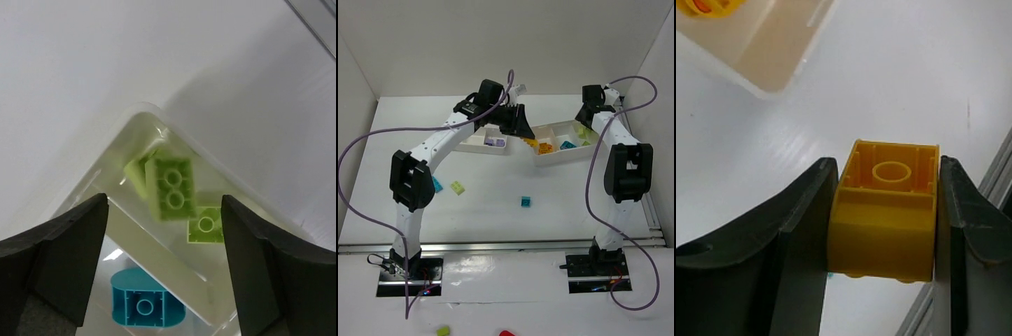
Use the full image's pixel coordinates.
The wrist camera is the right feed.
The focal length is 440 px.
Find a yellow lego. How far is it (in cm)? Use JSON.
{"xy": [886, 211], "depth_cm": 13.1}
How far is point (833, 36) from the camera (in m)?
0.38
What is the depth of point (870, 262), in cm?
12.8
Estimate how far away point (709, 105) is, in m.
0.31
